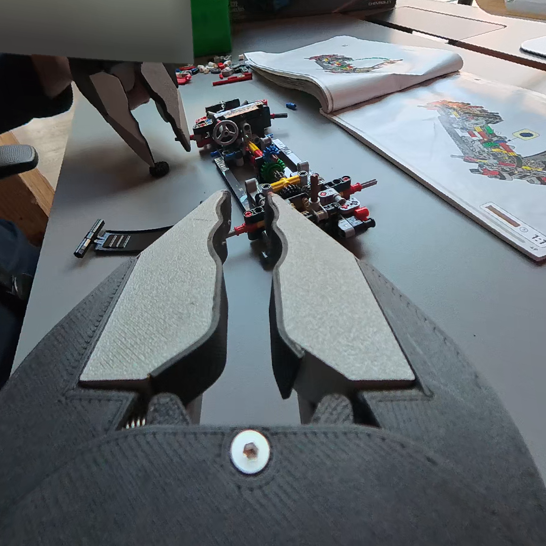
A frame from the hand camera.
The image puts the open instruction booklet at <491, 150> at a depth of 289 millimeters.
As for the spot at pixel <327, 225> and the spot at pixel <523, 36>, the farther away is the spot at pixel <523, 36>.
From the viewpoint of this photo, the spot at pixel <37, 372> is 65 millimeters away.
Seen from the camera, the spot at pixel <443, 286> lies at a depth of 211 millimeters.
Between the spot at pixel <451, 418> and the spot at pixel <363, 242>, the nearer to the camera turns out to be the spot at pixel <451, 418>.
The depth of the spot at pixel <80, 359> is 68 millimeters.
